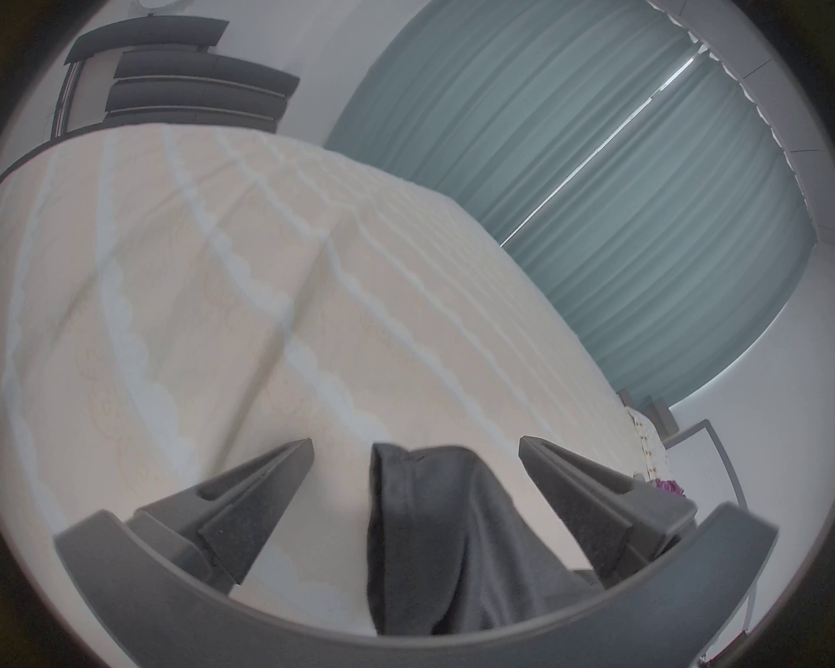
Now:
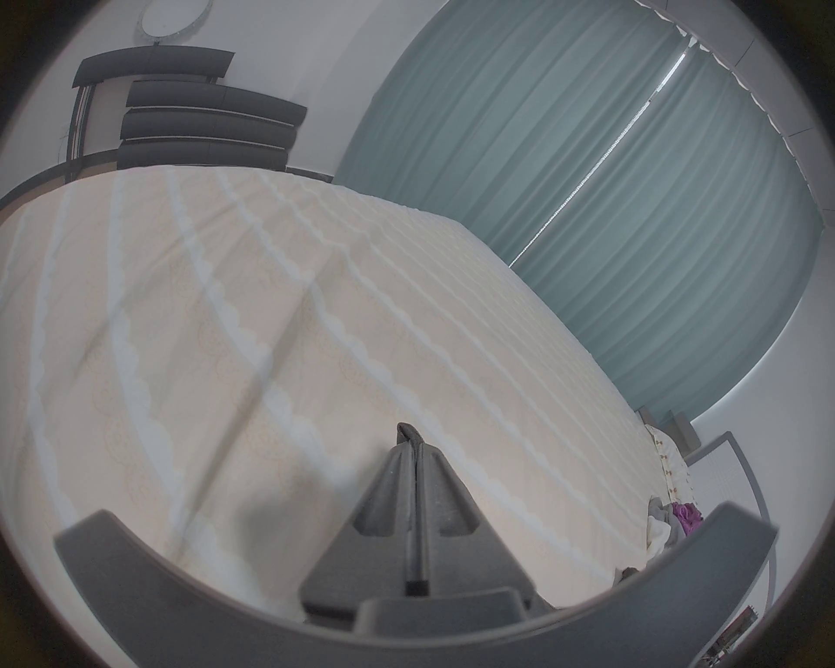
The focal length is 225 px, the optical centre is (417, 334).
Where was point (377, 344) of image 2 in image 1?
[394, 303]
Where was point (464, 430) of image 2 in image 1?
[481, 392]
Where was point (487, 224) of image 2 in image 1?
[479, 203]
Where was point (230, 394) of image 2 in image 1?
[246, 347]
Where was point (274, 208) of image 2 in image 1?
[277, 167]
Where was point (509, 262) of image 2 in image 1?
[501, 241]
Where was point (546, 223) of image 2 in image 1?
[538, 205]
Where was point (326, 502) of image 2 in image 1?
[361, 464]
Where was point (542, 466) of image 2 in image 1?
[547, 431]
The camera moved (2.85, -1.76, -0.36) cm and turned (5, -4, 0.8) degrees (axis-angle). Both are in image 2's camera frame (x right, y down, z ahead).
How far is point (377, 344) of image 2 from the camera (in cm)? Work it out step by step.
Same point in image 1: (394, 303)
Lens distortion: small
With the camera's turn undone = (394, 303) rotated by (-5, 4, -0.8) degrees = (410, 323)
Disparity in x = 410 − 377 = 33 px
Pixels from centre = 410 − 417 = -7 px
Depth = (focal length × move right − pixels from centre × move ahead) ÷ disparity = (225 × 2.85 − (-7) × (-0.36)) ÷ 33 = (641.25 − 2.52) ÷ 33 = 638.73 ÷ 33 = 19.4 cm
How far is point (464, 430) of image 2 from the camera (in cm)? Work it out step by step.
Same point in image 1: (481, 392)
Lens distortion: small
With the camera's turn undone = (481, 392) rotated by (-5, 4, -0.8) degrees = (501, 414)
Disparity in x = 501 − 464 = 37 px
Pixels from centre = 501 − 417 = 84 px
Depth = (focal length × move right − pixels from centre × move ahead) ÷ disparity = (225 × 2.85 − 84 × (-0.36)) ÷ 37 = (641.25 − (-30.24)) ÷ 37 = 671.49 ÷ 37 = 18.1 cm
